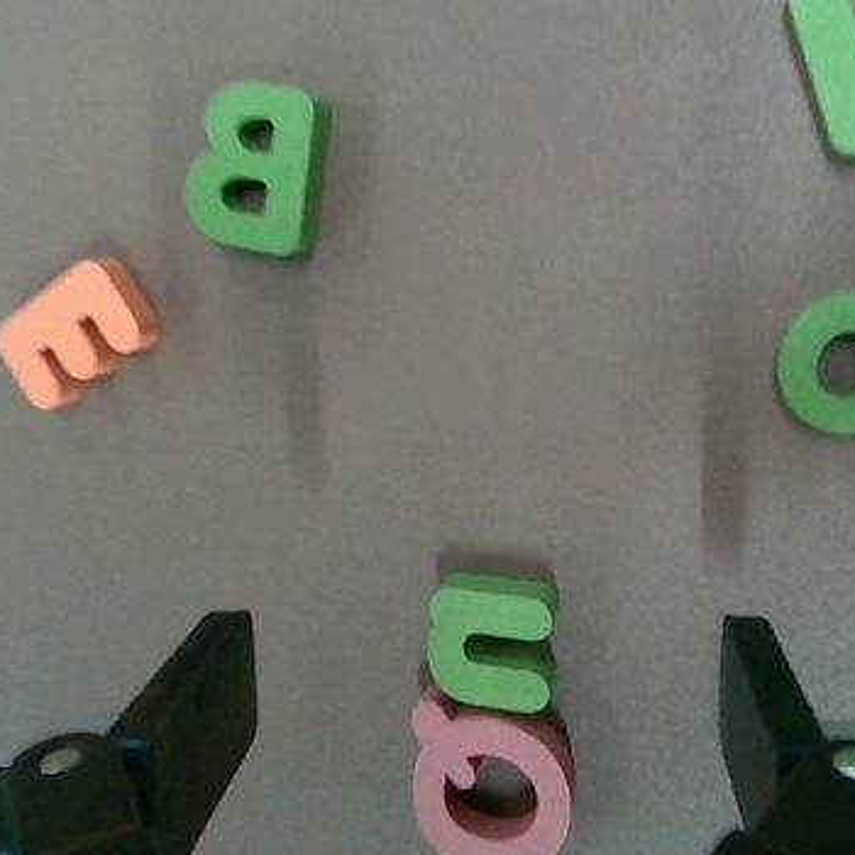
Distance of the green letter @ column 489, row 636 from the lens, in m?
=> Approx. 0.19 meters.
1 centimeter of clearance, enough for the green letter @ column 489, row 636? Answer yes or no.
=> No.
